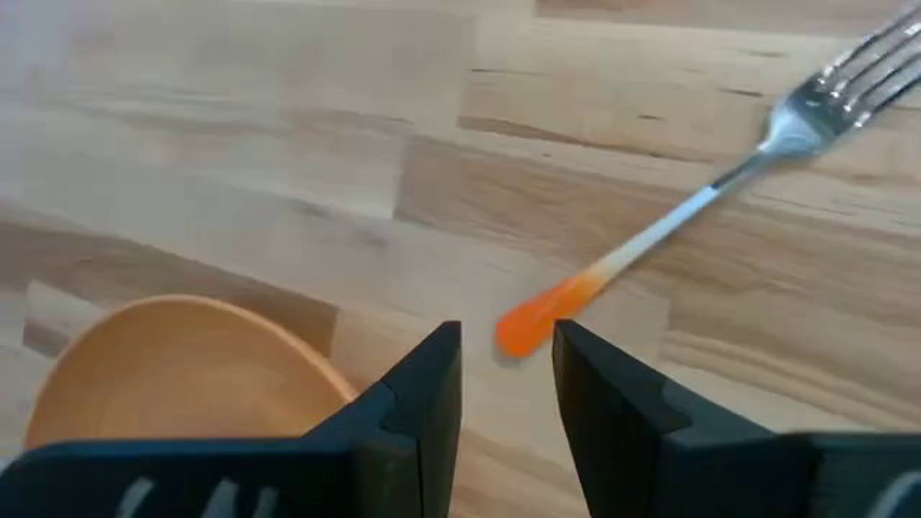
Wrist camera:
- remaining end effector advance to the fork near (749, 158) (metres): 0.068
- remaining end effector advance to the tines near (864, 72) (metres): 0.068
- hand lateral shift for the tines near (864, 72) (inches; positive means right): 4.7
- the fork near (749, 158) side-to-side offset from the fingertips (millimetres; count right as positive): 88
